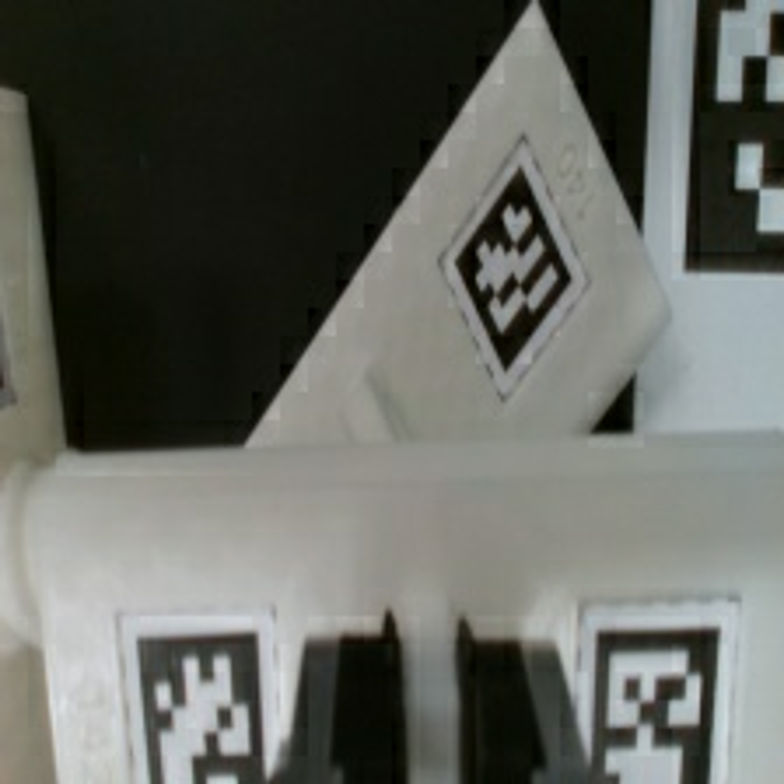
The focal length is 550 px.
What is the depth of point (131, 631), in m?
0.081
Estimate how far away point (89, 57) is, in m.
0.145
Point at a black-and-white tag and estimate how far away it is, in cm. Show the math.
Location: (201, 691)
Endpoints: (127, 700), (271, 700)
Size in the image = 271 - 127 = 144 px
Actual size ≈ 2.1 cm
Depth = focal length · actual size / size in the image = 550 · 2.1 / 144 = 8.0 cm
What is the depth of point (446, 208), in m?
0.132
